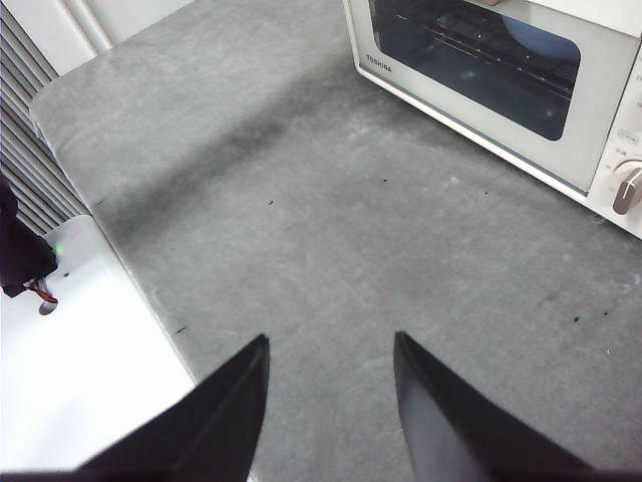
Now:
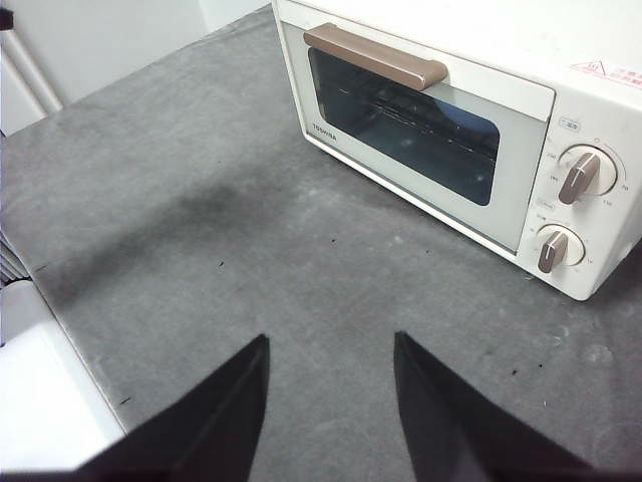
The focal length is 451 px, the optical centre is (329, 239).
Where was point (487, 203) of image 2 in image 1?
[558, 137]
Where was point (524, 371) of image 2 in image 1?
[586, 318]
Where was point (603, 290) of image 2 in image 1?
out of view
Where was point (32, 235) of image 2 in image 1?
[90, 172]
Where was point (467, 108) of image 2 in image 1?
[544, 27]
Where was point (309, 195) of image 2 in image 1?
[361, 133]
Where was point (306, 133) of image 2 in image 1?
[359, 66]
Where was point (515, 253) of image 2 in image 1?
[585, 194]
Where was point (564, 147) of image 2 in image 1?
out of view
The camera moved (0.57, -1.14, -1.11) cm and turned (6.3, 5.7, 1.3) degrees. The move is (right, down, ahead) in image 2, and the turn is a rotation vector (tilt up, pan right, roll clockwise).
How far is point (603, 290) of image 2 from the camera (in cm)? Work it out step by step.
In image 1: out of view, so can't triangulate
Depth ~ 39.9 cm
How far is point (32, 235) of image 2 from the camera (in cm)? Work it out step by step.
In image 1: (90, 172)
Lens distortion: small
Corrected for the turn = (90, 172) rotated by (-6.3, -5.7, -1.3) degrees = (31, 226)
Disparity in y = 226 - 235 = -9 px, too small to triangulate
Depth ~ 55.7 cm
